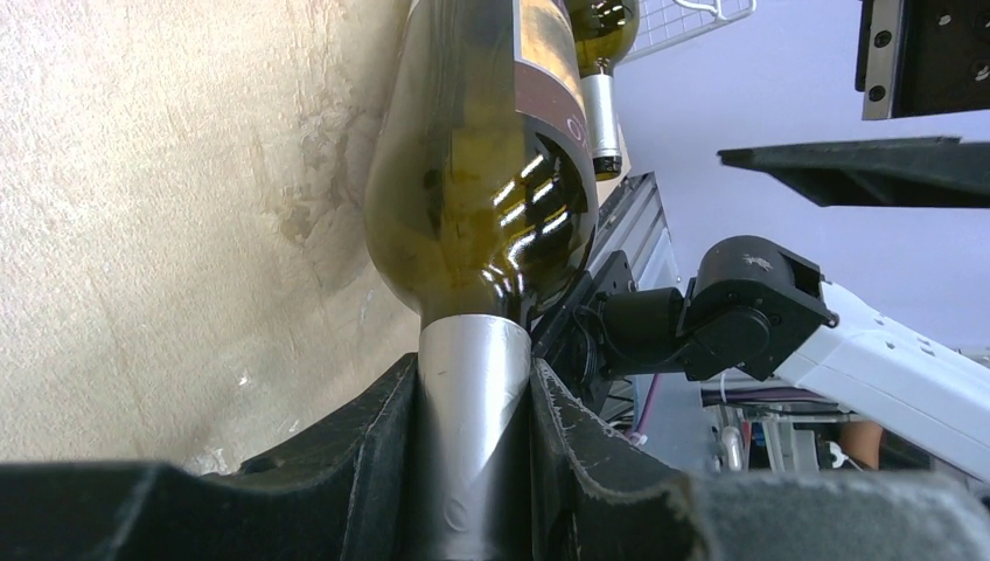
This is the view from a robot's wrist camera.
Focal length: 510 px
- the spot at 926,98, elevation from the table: 204 mm
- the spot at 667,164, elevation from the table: 22 mm
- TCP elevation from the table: 71 mm
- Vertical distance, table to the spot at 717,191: 70 mm
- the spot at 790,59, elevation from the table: 165 mm
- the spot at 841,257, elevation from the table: 182 mm
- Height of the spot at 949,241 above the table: 277 mm
